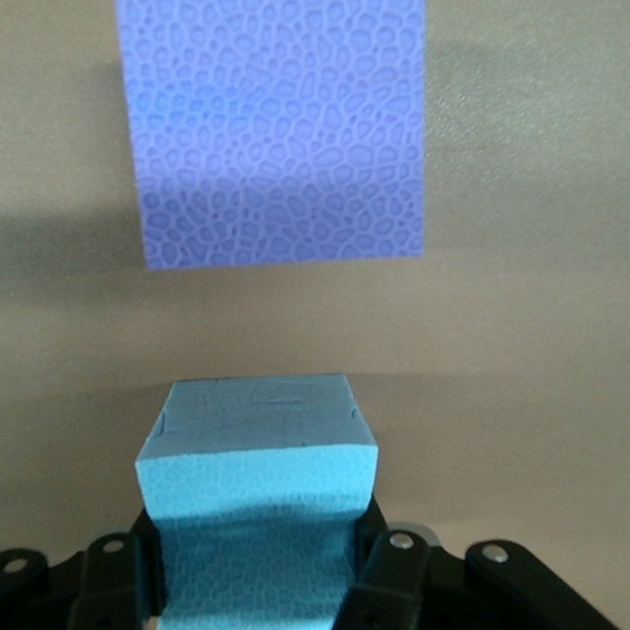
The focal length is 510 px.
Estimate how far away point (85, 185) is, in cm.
15.9
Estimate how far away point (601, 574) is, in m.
0.202
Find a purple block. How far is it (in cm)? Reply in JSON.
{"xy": [274, 110], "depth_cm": 9.9}
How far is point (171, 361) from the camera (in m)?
0.174
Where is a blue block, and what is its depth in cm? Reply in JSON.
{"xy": [257, 466], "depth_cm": 12.7}
